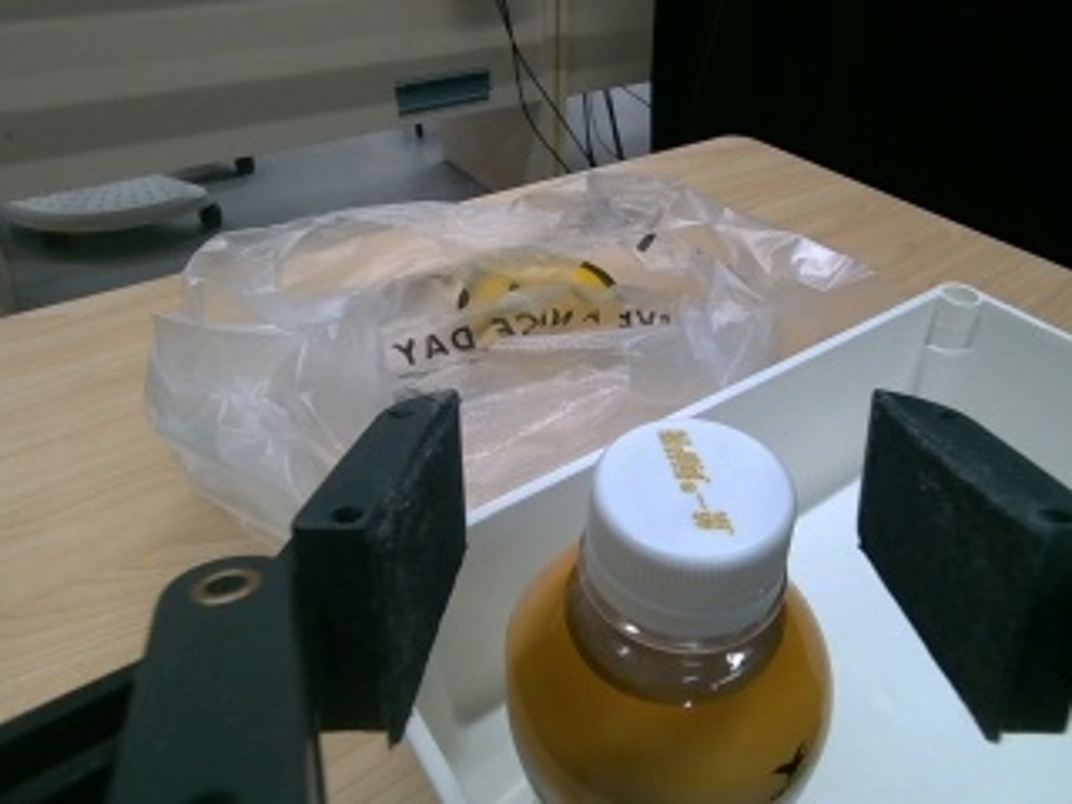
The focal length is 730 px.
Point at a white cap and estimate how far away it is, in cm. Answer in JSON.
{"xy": [688, 537], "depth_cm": 7.9}
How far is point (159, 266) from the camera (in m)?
1.642
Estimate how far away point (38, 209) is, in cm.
160.9
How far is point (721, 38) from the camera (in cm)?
143.0
